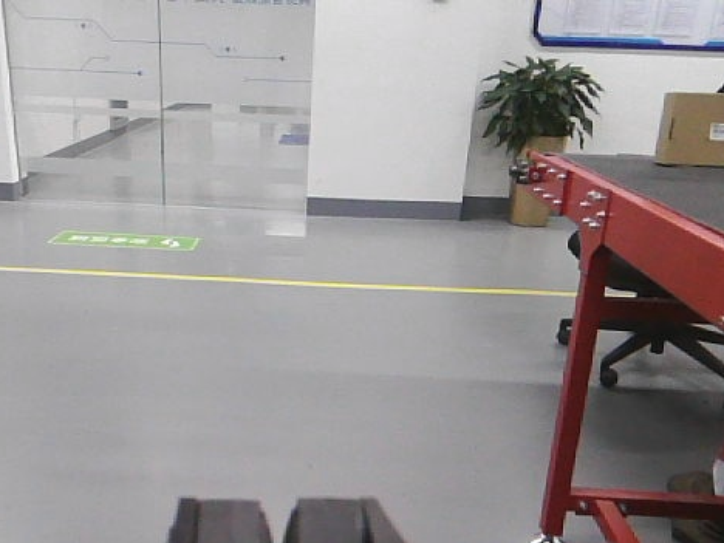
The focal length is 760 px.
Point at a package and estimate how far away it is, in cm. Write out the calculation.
Position in the image: (723, 130)
Edge pixels: (714, 164), (717, 93)
Span in the image = sqrt((717 - 714)**2 + (164 - 93)**2) = 71 px
Actual span ~ 14.6 cm
Depth = focal length * actual span / span in the image = 760 * 14.6 / 71 = 156.3 cm
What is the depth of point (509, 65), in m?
4.518
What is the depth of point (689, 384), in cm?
244.2
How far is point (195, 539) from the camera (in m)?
0.102
